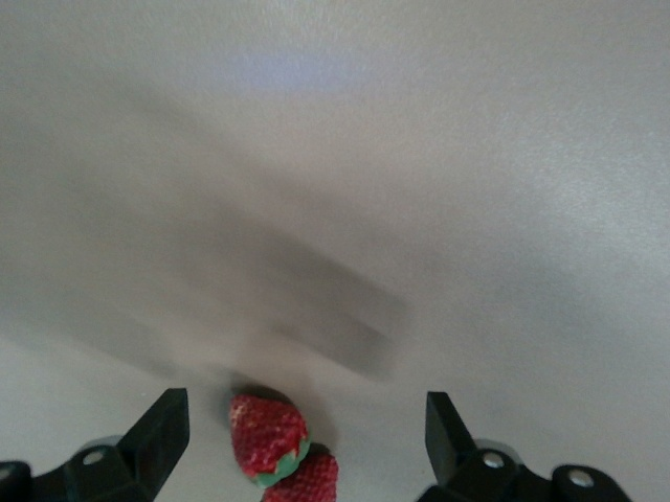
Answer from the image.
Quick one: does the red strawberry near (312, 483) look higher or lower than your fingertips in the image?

lower

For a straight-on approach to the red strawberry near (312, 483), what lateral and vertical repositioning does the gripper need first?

0.0 centimetres to the right / 4.1 centimetres down

